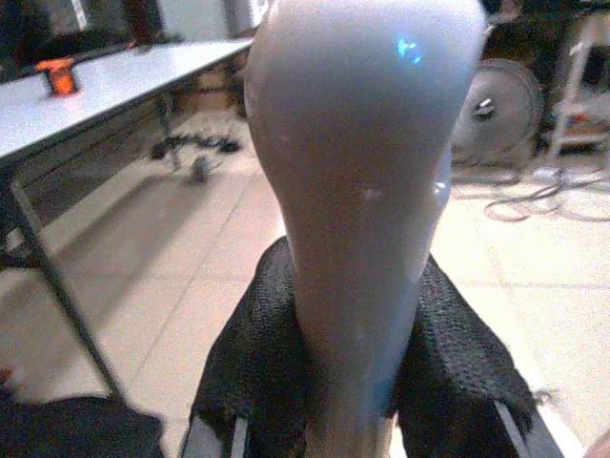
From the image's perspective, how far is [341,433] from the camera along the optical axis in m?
0.07

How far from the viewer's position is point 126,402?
2.816 ft

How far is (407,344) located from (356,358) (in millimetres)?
11

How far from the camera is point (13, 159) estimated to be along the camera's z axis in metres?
0.66

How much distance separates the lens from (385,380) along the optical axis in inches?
2.55

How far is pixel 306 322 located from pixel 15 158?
2.614ft

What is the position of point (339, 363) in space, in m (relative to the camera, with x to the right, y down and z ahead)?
(0.005, 0.021, 0.062)

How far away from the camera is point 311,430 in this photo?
0.07 metres

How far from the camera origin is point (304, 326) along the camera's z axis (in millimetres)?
63

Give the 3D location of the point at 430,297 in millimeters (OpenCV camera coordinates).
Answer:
(21, 12, 68)

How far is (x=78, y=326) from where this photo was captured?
779mm

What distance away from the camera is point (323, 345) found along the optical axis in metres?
0.06

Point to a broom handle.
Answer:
(362, 191)
